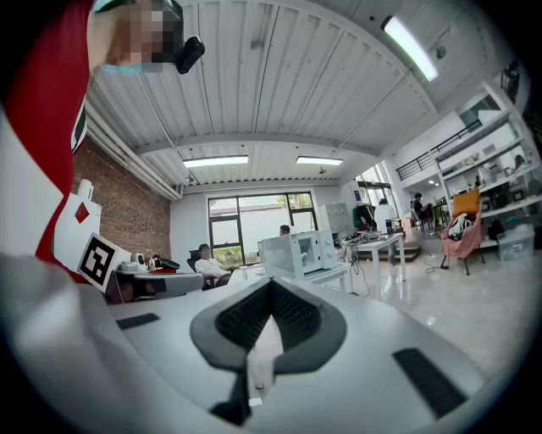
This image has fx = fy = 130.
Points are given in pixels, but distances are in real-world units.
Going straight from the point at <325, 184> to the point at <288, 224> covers 6.4 ft.
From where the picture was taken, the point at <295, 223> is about 13.6 ft away.
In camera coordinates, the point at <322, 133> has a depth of 7.0 ft.
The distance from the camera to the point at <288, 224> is 13.4 ft.
